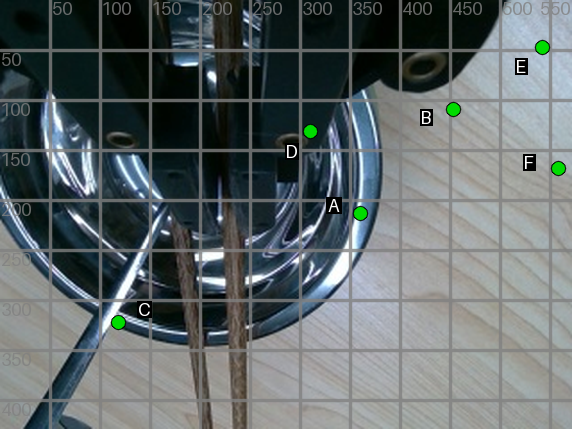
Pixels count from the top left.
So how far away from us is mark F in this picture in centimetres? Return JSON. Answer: {"result_cm": 16.4}
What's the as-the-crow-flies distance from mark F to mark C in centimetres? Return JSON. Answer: {"result_cm": 18.9}
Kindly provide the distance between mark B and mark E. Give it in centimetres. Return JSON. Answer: {"result_cm": 3.5}
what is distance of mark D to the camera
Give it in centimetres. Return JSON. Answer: {"result_cm": 6.9}
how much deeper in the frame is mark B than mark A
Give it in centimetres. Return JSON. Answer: {"result_cm": 3.4}
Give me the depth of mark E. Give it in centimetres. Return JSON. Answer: {"result_cm": 14.7}
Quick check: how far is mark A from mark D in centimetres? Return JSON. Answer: {"result_cm": 6.1}
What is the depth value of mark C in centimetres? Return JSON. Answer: {"result_cm": 15.2}
